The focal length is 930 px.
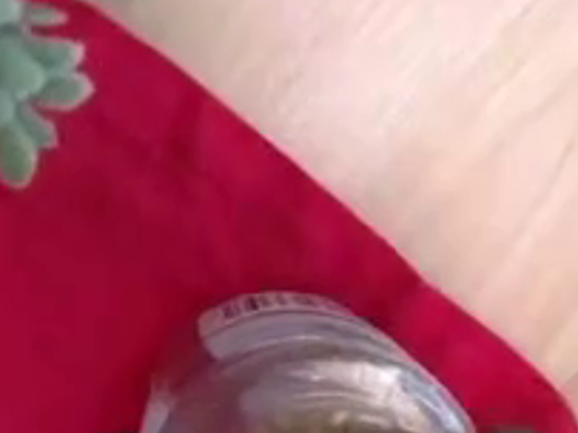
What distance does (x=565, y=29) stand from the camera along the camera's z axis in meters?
0.156

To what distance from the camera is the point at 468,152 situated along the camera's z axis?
0.154 metres

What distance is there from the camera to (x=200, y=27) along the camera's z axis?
14.8cm

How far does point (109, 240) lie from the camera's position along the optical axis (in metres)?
0.142

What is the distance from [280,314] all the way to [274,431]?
0.125 feet

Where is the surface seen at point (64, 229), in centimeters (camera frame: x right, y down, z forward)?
(-3.5, 0.2, 14.0)

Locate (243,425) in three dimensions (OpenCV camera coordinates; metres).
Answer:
(-0.005, 0.022, 0.095)

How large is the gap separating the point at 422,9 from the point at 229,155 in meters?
0.039

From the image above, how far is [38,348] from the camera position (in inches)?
5.48

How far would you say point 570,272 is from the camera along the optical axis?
0.515 ft

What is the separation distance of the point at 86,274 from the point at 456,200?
0.200 feet

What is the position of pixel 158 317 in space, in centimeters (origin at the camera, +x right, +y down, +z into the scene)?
(-2.1, 1.6, 14.3)

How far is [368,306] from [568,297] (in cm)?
3.5

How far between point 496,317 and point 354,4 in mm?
56

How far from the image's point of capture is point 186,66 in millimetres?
148

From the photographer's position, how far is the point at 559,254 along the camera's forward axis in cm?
15.7

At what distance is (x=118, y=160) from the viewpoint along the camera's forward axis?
0.143m

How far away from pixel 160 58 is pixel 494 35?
5.3 centimetres
